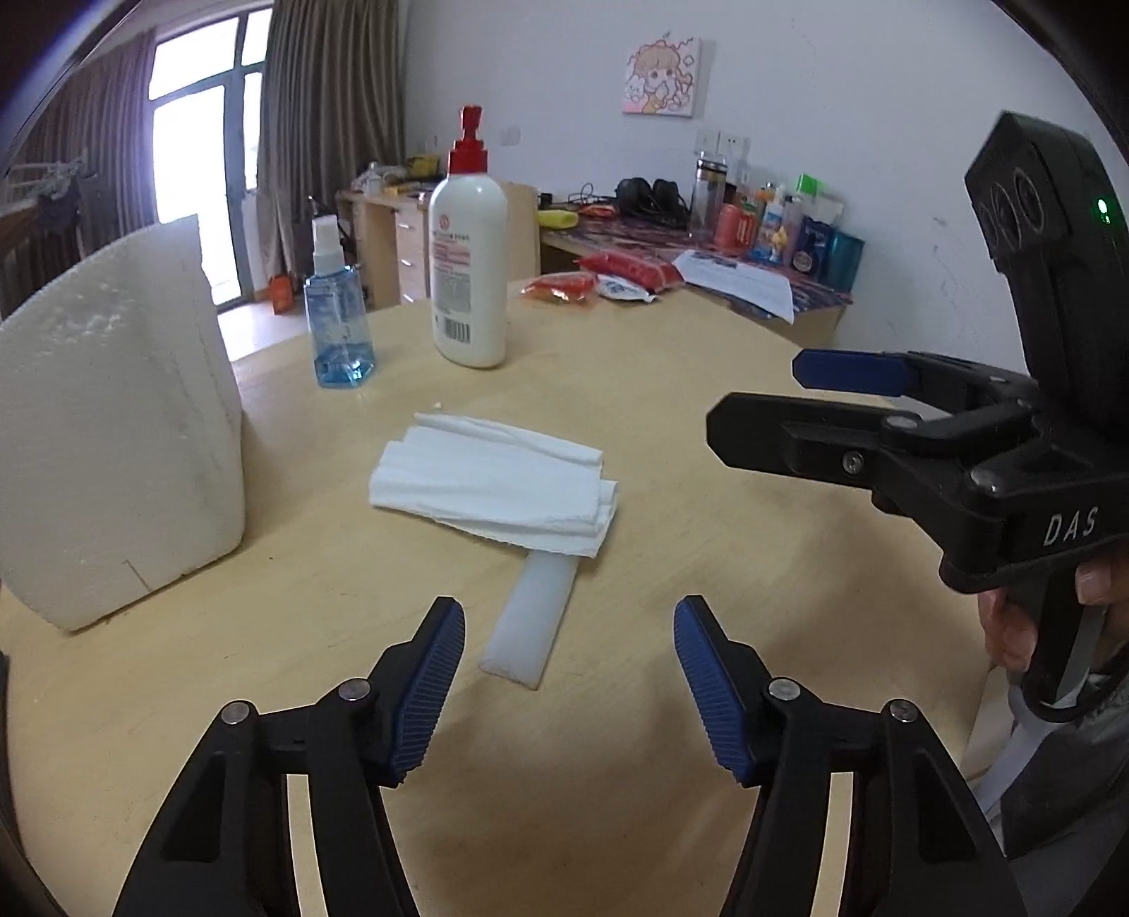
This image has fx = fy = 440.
Query: If a level laser beam moves upward across the image from its bottom, which of the tall white pump bottle near x=466, y=262 or the flat white strip does it cross first?
A: the tall white pump bottle
B: the flat white strip
Result: B: the flat white strip
Query: If an ultrasonic sensor beside the lens pinged both, which echo would return first: the blue spray bottle near x=336, y=325 or the flat white strip?
A: the blue spray bottle
B: the flat white strip
Result: B: the flat white strip
Query: Which side of centre would the blue spray bottle near x=336, y=325 appear on in a copy of this photo wrongly mirrored left-to-right once, right or left?
A: right
B: left
Result: A: right
Query: With two side-by-side cameras at this spot, which would have the bigger pixel offset between views: the tall white pump bottle near x=466, y=262 or the flat white strip?
A: the tall white pump bottle
B: the flat white strip
Result: B: the flat white strip
Query: For someone facing the camera, would it be right to tell them the blue spray bottle near x=336, y=325 is on their left compared to the flat white strip?
A: no
B: yes
Result: A: no
Query: Would the flat white strip have a smaller row number than the tall white pump bottle near x=466, y=262 in an image array where row 0 is the top?
A: yes
B: no
Result: B: no
